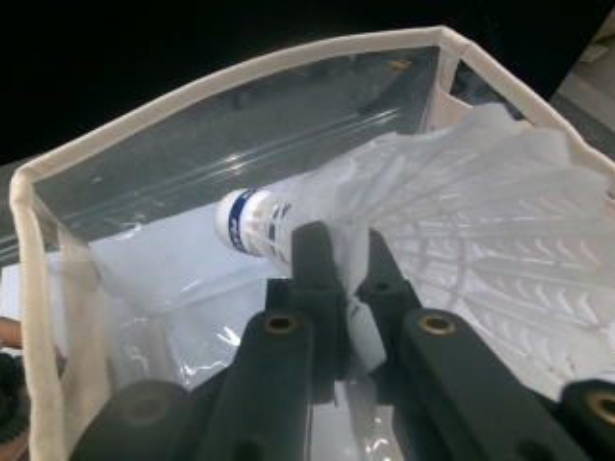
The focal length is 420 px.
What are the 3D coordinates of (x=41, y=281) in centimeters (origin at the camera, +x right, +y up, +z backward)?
(-10.4, -2.0, -15.9)

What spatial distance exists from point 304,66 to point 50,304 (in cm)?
16.9

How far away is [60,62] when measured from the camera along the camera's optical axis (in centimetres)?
106.7

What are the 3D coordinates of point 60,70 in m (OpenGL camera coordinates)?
(-0.656, 0.426, -1.082)

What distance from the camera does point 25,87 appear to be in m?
1.086

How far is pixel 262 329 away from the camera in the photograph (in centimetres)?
6.8

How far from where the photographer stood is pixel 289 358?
62 millimetres

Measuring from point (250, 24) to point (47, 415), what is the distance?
1.203m

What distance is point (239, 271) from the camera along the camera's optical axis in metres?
0.382

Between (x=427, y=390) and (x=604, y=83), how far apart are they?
1.958 meters

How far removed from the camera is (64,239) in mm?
201

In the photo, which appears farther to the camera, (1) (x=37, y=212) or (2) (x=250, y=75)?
(2) (x=250, y=75)

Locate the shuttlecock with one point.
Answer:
(427, 239)

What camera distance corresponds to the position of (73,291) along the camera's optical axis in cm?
18.3

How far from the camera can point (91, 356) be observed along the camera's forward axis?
0.170m

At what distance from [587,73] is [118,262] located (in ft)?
6.088

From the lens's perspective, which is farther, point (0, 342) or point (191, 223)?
point (191, 223)

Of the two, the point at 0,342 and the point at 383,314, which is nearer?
the point at 383,314
